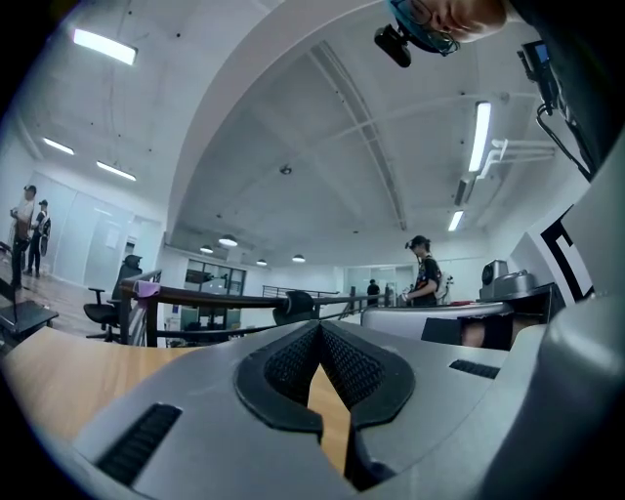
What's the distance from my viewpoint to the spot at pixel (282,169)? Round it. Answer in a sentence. The camera depth at the spot at pixel (282,169) is 2.1 metres.
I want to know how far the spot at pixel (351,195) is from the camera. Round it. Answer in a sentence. The depth of the spot at pixel (351,195) is 3.5 metres.
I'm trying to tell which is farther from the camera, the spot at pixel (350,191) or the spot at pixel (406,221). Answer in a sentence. Given the spot at pixel (350,191) and the spot at pixel (406,221), the farther one from the lens is the spot at pixel (406,221).
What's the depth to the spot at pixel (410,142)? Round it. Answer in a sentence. From the lens, the spot at pixel (410,142) is about 1.9 metres away.
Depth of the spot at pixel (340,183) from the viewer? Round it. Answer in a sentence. From the viewpoint of this photo, the spot at pixel (340,183) is 3.1 metres away.
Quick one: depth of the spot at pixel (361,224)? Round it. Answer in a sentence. In this image, the depth of the spot at pixel (361,224) is roughly 4.7 metres.
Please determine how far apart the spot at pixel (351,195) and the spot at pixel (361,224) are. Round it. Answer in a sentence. A string stretched from the spot at pixel (351,195) to the spot at pixel (361,224) would measure 1.5 metres.
